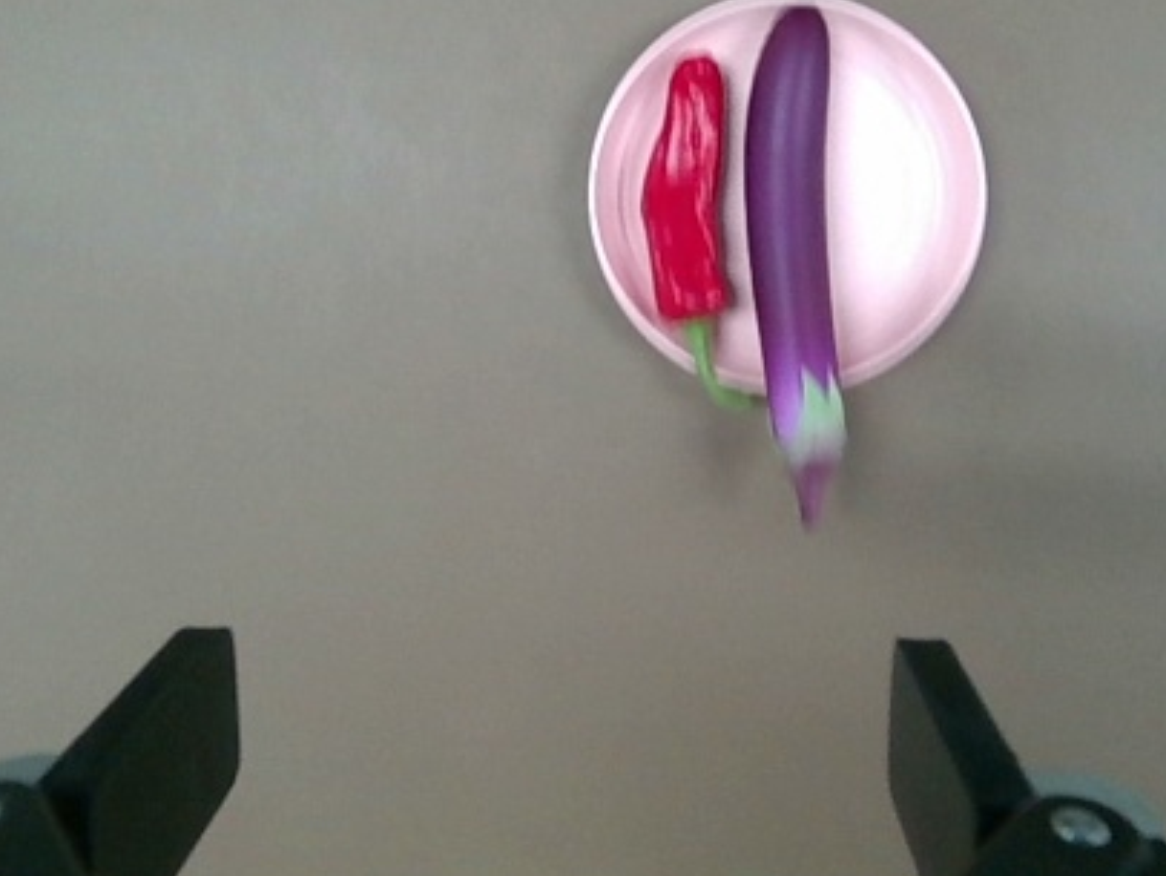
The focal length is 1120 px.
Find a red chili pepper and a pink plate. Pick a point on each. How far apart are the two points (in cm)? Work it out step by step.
Red chili pepper: pixel (679, 199), depth ~ 55.1 cm
Pink plate: pixel (903, 182), depth ~ 57.7 cm
Difference across the image ~ 11.8 cm
Depth difference = 57.7 - 55.1 = 2.6 cm
Straight-line distance = sqrt(difference across the image**2 + depth difference**2) = sqrt(11.8**2 + 2.6**2) = 12.1 cm
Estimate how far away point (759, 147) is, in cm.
54.7
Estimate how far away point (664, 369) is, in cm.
59.1
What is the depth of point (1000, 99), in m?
0.578
